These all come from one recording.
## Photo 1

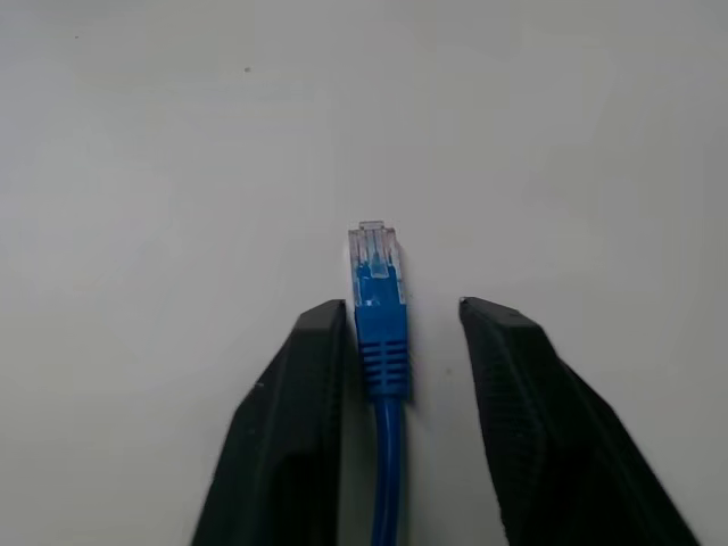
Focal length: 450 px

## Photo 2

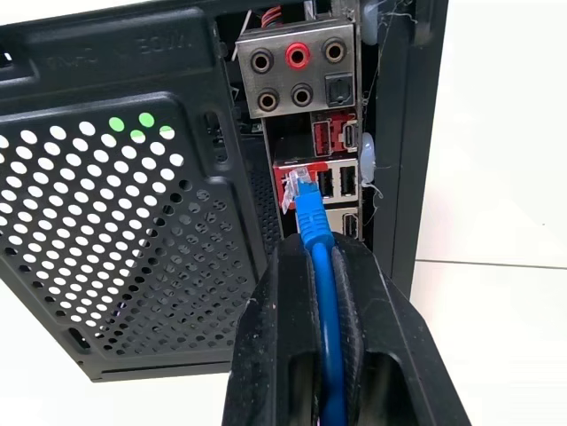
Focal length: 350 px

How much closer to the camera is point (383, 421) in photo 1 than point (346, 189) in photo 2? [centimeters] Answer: 5 centimeters
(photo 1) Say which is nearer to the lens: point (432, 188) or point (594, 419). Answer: point (594, 419)
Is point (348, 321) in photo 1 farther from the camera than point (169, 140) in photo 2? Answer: no
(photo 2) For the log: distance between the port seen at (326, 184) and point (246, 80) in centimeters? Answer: approx. 5 centimeters
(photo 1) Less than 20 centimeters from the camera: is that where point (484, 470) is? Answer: yes
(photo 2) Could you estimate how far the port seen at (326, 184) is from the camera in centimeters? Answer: approx. 14 centimeters
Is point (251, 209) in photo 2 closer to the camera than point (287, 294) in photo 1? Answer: no
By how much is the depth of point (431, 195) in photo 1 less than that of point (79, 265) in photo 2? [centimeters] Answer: 4 centimeters
